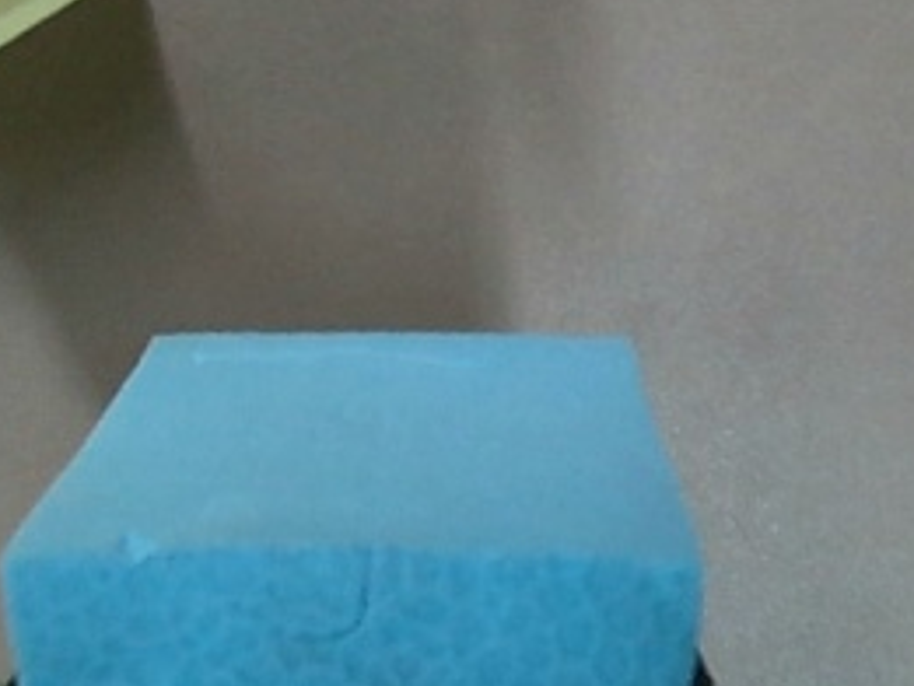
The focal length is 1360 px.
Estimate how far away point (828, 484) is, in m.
0.226
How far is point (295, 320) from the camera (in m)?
0.217
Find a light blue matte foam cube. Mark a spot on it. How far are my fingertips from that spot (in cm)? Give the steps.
Where the fingertips would meet: pixel (381, 671), depth: about 16.4 cm
Light blue matte foam cube: pixel (351, 596), depth: about 11.5 cm
Forward = object depth - fingertip depth = 11.5 - 16.4 = -4.9 cm
Right of the fingertips: about 0.1 cm
Down from the fingertips: about -2.5 cm
Total distance = sqrt(forward^2 + right^2 + down^2) = sqrt((-4.9)^2 + 0.1^2 + (-2.5)^2) = 5.5 cm
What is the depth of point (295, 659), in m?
0.116
